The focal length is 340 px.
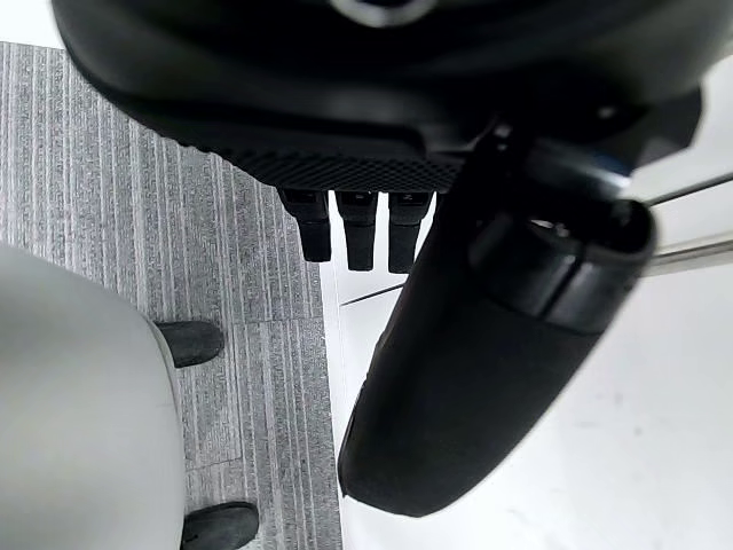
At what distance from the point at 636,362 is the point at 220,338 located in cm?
54.9

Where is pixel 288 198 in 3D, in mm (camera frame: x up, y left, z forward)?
(31, 31, 112)

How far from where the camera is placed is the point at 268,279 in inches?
23.40

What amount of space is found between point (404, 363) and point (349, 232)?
111 millimetres

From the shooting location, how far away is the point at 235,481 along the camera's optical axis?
533 mm

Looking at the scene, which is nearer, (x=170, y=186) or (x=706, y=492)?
(x=706, y=492)

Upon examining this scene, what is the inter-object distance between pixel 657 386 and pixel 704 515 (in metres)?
0.049

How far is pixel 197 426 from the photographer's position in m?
0.522

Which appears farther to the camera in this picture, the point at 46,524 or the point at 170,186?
the point at 170,186

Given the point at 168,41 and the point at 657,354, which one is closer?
the point at 168,41

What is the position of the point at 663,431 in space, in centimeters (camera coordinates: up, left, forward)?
(-5.8, -11.6, 14.1)

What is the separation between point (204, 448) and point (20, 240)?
39.3cm

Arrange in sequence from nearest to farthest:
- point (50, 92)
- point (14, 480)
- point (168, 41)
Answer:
point (168, 41)
point (14, 480)
point (50, 92)

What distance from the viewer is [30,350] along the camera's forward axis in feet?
0.361

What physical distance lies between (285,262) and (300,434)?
299 millimetres

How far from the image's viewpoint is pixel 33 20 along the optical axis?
44.4 cm

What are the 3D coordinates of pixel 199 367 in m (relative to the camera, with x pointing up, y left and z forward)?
(-0.118, 0.287, 0.534)

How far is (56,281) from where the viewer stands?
0.134m

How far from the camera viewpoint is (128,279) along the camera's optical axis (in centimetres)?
51.3

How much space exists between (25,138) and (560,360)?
28.82 inches

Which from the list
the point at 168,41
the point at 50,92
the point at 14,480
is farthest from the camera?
the point at 50,92

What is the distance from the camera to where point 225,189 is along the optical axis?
0.584 meters

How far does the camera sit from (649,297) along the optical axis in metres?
0.142
